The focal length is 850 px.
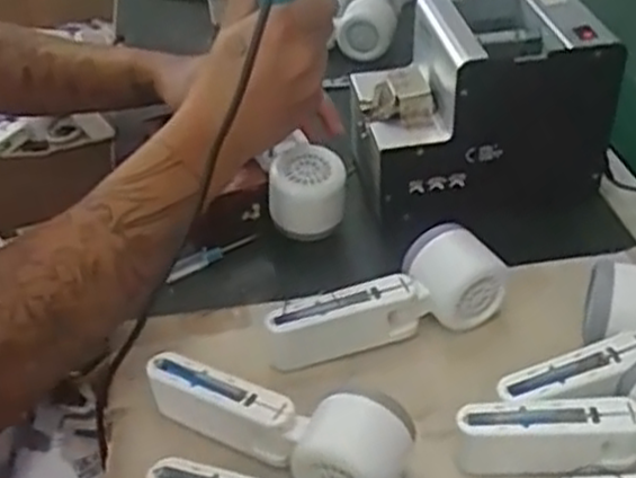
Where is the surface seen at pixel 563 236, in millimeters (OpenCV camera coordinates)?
(216, -2, 757)

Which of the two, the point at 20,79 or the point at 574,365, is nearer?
the point at 574,365

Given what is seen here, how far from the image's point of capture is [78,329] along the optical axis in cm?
50.1

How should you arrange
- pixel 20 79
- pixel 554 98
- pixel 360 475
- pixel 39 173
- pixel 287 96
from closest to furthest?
pixel 360 475 → pixel 287 96 → pixel 554 98 → pixel 20 79 → pixel 39 173

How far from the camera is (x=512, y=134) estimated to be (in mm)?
655

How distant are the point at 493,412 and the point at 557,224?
0.30 m

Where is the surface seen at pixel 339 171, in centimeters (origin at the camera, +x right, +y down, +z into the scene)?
(1.6, -5.0, 63.9)

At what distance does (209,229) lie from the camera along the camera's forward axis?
685mm

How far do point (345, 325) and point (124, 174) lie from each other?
0.574ft

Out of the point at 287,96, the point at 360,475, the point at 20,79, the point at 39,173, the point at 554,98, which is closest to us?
the point at 360,475

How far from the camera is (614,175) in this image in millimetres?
695

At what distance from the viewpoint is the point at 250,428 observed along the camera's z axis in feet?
1.61

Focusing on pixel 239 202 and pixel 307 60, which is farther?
pixel 239 202

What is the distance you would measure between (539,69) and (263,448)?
33.5 cm

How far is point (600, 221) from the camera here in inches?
29.08

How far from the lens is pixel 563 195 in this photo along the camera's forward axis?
28.31 inches

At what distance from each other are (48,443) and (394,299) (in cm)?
33.1

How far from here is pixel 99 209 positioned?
52.5 centimetres

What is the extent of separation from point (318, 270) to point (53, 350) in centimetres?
26.1

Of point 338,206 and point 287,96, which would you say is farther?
point 338,206

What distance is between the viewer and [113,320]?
528 millimetres

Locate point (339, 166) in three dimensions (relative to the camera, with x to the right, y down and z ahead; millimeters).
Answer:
(16, -55, 644)

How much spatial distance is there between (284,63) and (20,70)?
32.5 cm
